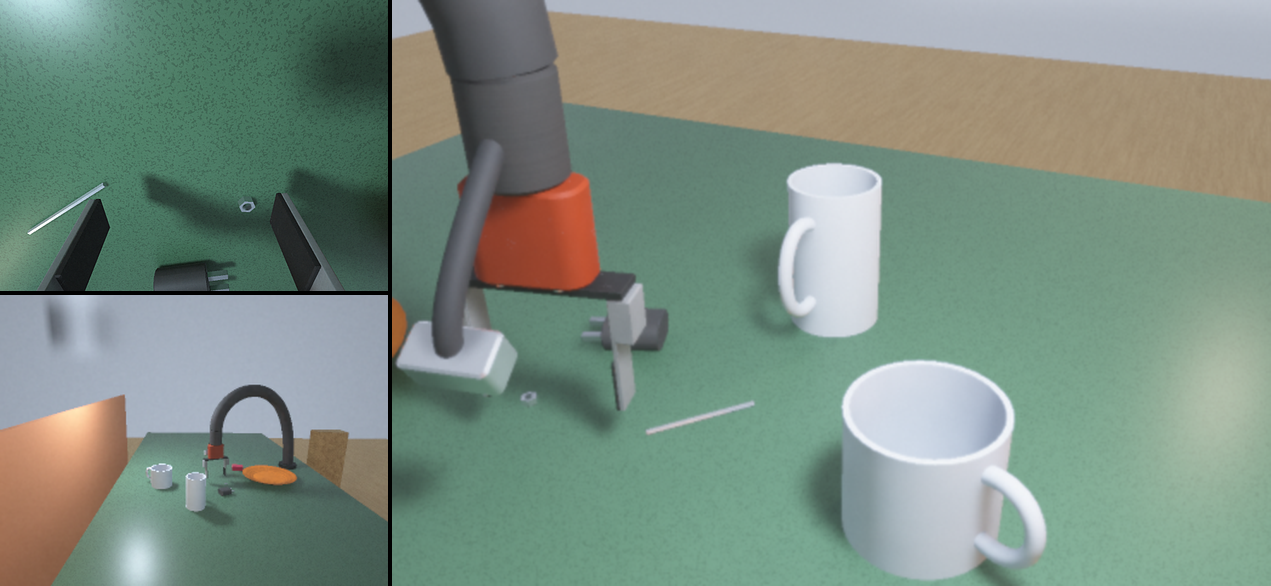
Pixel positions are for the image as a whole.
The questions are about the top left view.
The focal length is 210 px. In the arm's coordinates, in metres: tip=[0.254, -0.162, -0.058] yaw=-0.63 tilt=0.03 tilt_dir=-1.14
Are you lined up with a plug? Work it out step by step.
Plug: at (188, 278)
Going straight down, the gripper lands at: (188, 171)
Offset right in the picture ≈ -0.004 m
Offset up in the picture ≈ -0.092 m
Picture right, in the arm's axes = (cos(yaw), sin(yaw)) = (cos(-0.63), sin(-0.63)) = (0.808, -0.589)
Picture up, in the arm's axes = (-sin(yaw), cos(yaw)) = (0.589, 0.808)
Move = offset right × picture right + offset up × picture up = -0.004 × (0.808, -0.589) + (-0.092) × (0.589, 0.808) = (-0.057, -0.072) m
Target = tip + move = (0.254, -0.162) + (-0.057, -0.072) = (0.197, -0.234) m
Distance to move = √((-0.057)² + (-0.072)²) = 0.092 m
Lined up (within 0.02 m)? 0.092 ≥ 0.02, so no
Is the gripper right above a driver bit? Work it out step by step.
Driver bit: at (68, 207)
Going straight down, the gripper lands at: (188, 171)
Offset right in the picture ≈ -0.078 m
Offset up in the picture ≈ -0.021 m
Picture right, in the arm's axes = (cos(yaw), sin(yaw)) = (cos(-0.63), sin(-0.63)) = (0.808, -0.589)
Picture up, in the arm's axes = (-sin(yaw), cos(yaw)) = (0.589, 0.808)
Move = offset right × picture right + offset up × picture up = -0.078 × (0.808, -0.589) + (-0.021) × (0.589, 0.808) = (-0.075, 0.029) m
Target = tip + move = (0.254, -0.162) + (-0.075, 0.029) = (0.179, -0.133) m
Distance to move = √((-0.075)² + 0.029²) = 0.080 m
Lined up (within 0.02 m)? 0.080 ≥ 0.02, so no
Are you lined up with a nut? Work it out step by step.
Nut: at (246, 206)
Going straight down, the gripper lands at: (188, 171)
Offset right in the picture ≈ 0.040 m
Offset up in the picture ≈ -0.031 m
Picture right, in the arm's axes = (cos(yaw), sin(yaw)) = (cos(-0.63), sin(-0.63)) = (0.808, -0.589)
Picture up, in the arm's axes = (-sin(yaw), cos(yaw)) = (0.589, 0.808)
Move = offset right × picture right + offset up × picture up = 0.040 × (0.808, -0.589) + (-0.031) × (0.589, 0.808) = (0.014, -0.049) m
Target = tip + move = (0.254, -0.162) + (0.014, -0.049) = (0.268, -0.211) m
Distance to move = √(0.014² + (-0.049)²) = 0.051 m
Lined up (within 0.02 m)? 0.051 ≥ 0.02, so no
